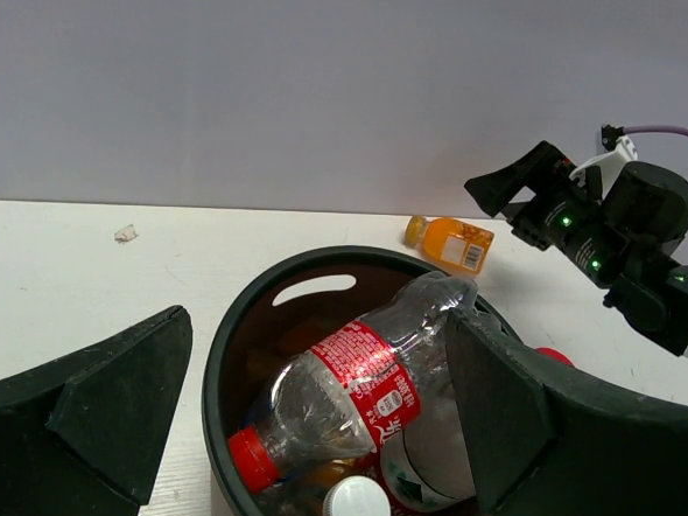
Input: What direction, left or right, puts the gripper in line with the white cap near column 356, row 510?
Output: right
